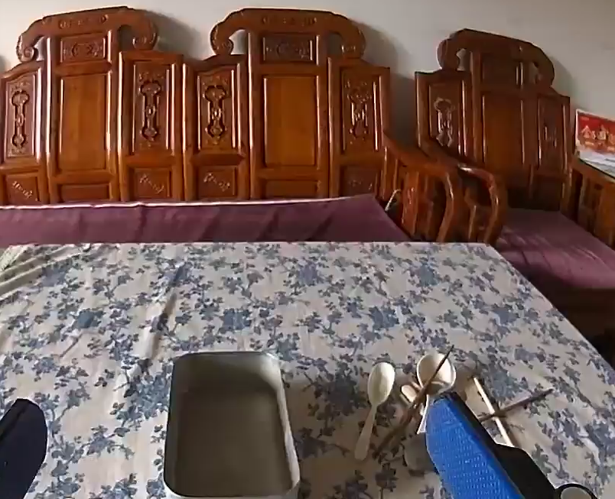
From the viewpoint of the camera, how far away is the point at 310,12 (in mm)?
1468

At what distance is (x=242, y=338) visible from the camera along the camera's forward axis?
66.0 cm

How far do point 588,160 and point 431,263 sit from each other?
49.46 inches

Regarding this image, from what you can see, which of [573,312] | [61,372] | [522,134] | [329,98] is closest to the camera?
[61,372]

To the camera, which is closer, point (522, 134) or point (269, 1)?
point (269, 1)

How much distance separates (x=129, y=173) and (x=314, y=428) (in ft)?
4.099

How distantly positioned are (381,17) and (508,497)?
5.644 feet

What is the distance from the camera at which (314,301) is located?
0.767 m

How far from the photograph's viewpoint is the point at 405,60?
1.605m

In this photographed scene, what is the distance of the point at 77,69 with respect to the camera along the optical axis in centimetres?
140.0

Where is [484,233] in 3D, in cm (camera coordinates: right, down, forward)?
(46.1, -4.4, 116.2)

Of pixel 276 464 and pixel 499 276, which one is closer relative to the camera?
pixel 276 464

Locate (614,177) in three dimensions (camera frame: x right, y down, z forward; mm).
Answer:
(1181, -278, 1502)

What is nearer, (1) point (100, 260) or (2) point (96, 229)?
(1) point (100, 260)

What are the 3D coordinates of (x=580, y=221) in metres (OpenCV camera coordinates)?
(1.082, -0.119, 1.626)

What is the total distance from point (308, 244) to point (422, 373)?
1.479 feet

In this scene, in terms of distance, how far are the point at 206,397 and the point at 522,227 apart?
1.268 meters

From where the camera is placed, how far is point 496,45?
1.577 meters

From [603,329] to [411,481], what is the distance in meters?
1.146

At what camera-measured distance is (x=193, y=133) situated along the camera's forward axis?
1.508 metres

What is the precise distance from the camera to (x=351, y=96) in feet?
5.116

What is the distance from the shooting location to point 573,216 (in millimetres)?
1681

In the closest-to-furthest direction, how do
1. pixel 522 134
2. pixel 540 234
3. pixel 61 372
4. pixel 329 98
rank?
pixel 61 372 → pixel 540 234 → pixel 329 98 → pixel 522 134
